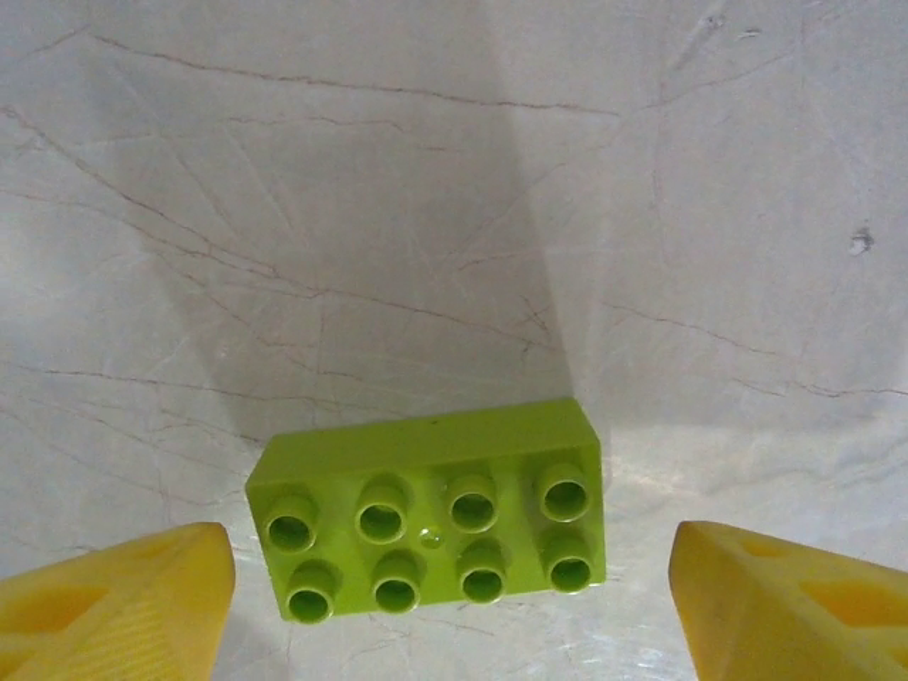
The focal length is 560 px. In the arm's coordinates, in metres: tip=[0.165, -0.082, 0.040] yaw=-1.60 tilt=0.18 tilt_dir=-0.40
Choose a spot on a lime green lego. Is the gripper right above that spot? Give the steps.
Lime green lego: at (433, 528)
Spot straight below the gripper: (447, 526)
Gap right in the image: about -0.002 m
Gap up in the image: about 0.000 m
Image right, in the arm's axes = (cos(yaw), sin(yaw)) = (cos(-1.60), sin(-1.60)) = (-0.029, -1.000)
Image up, in the arm's axes = (-sin(yaw), cos(yaw)) = (1.000, -0.029)
Move = gap right * image right + gap up * image up = -0.002 * (-0.029, -1.000) + 0.000 * (1.000, -0.029) = (0.000, 0.002) m
Goal = tip + move = (0.165, -0.082) + (0.000, 0.002) = (0.165, -0.080) m
Length of the move = sqrt(0.000^2 + 0.002^2) = 0.002 m
Lined up (within 0.02 m)? 0.002 < 0.02, so yes
